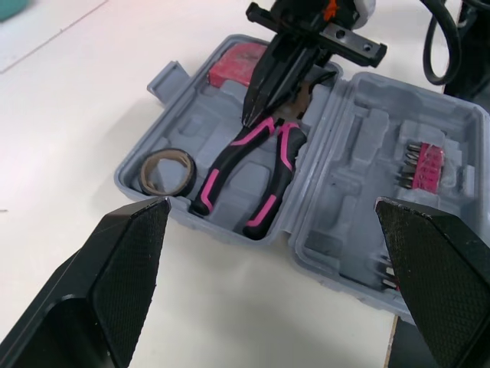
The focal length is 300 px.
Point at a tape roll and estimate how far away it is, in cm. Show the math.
Pixel: (178, 155)
Edges: (140, 172), (195, 172)
Apparent size = 195 − 140 = 55 px
Actual size ≈ 4.1 cm
Distance = focal length × actual size / apparent size = 300 × 4.1 / 55 = 22.4 cm
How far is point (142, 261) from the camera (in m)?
0.08
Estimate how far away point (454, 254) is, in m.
0.07
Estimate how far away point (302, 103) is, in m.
0.26
